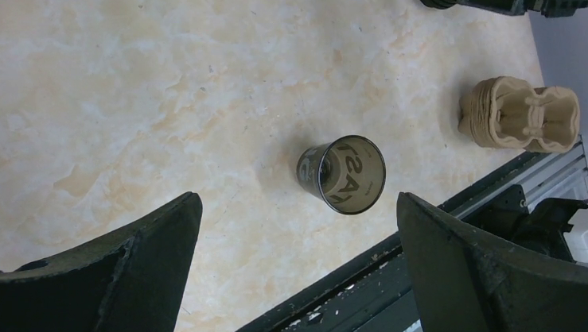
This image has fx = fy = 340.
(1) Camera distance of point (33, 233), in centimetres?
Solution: It's roughly 34.7 centimetres from the lens.
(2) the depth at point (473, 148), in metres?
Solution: Roughly 0.586 metres from the viewpoint.
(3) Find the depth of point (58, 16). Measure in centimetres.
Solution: The depth is 34.4 centimetres.
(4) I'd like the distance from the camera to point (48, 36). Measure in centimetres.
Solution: Depth: 34.2 centimetres.
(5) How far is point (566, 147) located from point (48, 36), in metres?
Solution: Just about 0.741 metres.
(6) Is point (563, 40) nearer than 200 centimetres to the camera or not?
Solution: yes
